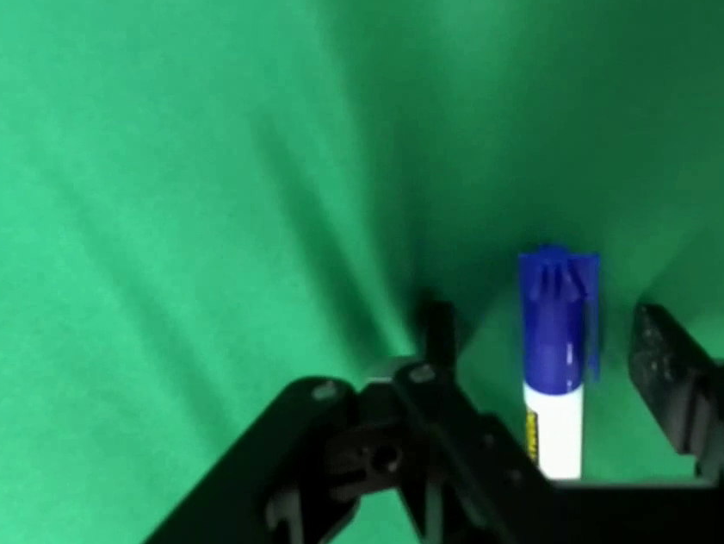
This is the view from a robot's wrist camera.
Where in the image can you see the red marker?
I'd need a view that shows the red marker, and this one doesn't.

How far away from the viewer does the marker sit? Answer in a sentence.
The distance from the camera to the marker is 15.3 cm.

